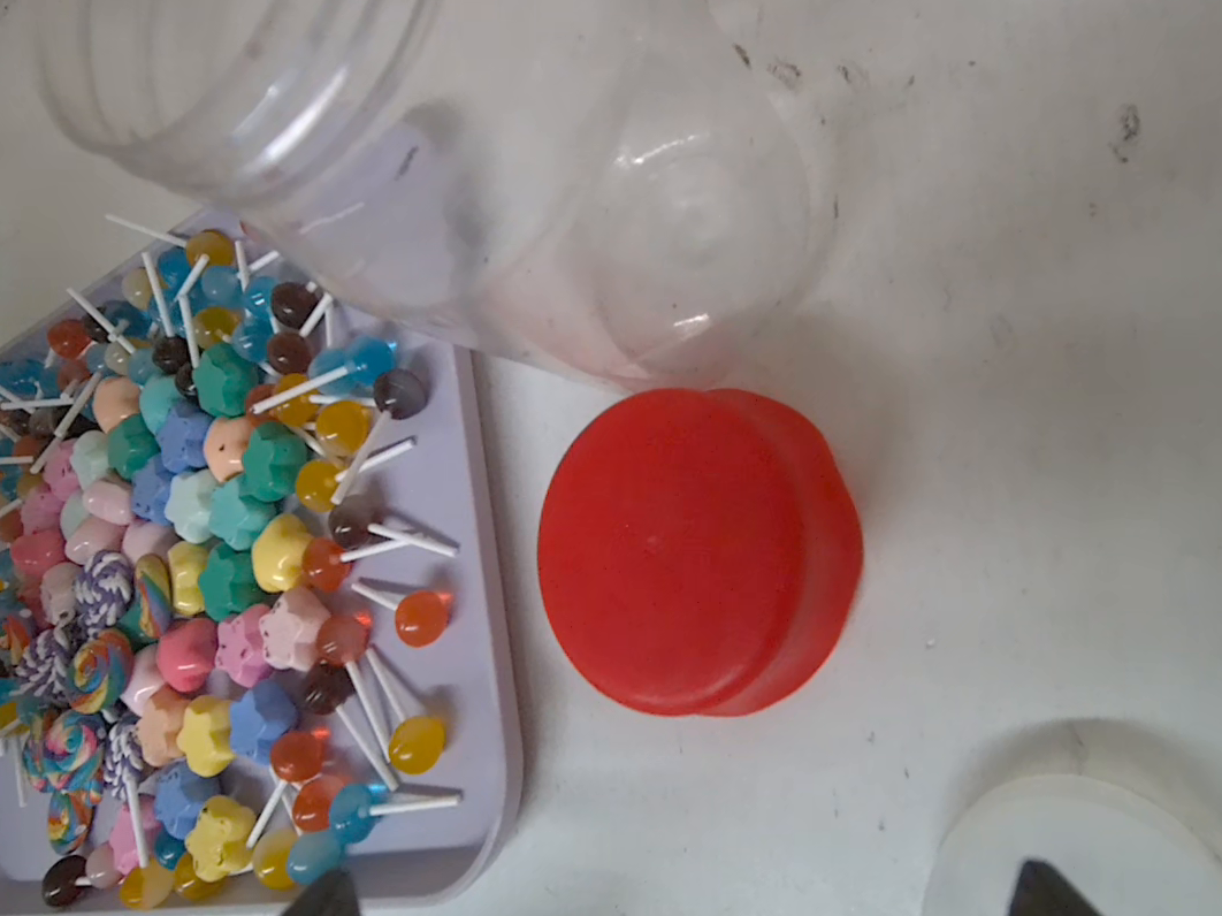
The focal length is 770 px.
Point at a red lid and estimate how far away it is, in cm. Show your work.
Position in the image: (696, 517)
Edge pixels: (539, 552), (861, 552)
Apparent size = 861 − 539 = 322 px
Physical size ≈ 7.0 cm
Distance from the camera = focal length × physical size / apparent size = 770 × 7.0 / 322 = 16.7 cm
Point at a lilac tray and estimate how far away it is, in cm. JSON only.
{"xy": [428, 853], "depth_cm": 21.6}
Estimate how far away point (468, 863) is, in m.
0.204
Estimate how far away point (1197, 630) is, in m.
0.142
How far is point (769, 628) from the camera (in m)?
0.149
